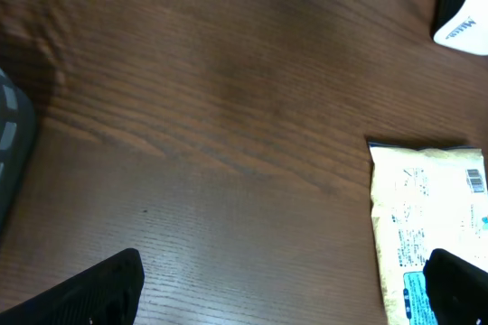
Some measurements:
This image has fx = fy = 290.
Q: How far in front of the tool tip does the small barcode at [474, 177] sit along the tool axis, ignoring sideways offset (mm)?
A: Still 191 mm.
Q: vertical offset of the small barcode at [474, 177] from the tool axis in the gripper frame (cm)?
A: Shift 7.2 cm down.
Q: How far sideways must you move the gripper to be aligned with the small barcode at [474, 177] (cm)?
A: Approximately 19.8 cm to the right.
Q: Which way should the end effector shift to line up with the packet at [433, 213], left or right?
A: Right for the packet at [433, 213].
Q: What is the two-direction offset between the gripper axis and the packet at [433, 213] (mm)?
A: It's 156 mm to the right and 106 mm down.
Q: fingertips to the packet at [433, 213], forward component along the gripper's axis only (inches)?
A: About 6.9 in.
